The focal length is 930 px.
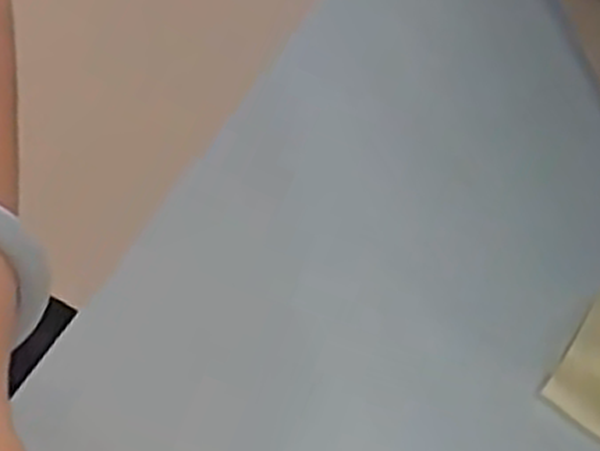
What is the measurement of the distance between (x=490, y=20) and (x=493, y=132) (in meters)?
0.05

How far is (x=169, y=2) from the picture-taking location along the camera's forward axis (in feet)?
5.40

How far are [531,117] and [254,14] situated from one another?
4.321ft

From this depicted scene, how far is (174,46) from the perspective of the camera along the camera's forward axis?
66.29 inches

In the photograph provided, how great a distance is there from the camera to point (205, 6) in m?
1.62

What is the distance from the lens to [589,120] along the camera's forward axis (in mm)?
308

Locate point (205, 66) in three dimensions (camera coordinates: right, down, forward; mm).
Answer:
(-166, -284, 1675)

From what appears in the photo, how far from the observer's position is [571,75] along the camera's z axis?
31.8cm

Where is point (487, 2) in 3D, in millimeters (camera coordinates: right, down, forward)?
(71, -85, 344)

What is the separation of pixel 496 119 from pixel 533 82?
1.9 centimetres

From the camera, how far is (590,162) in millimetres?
302

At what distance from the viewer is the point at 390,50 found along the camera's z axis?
34.2 centimetres

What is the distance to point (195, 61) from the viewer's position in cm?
168.0

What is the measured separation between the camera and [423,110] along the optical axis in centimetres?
32.9

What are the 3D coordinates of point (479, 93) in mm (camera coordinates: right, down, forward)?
(64, -47, 328)
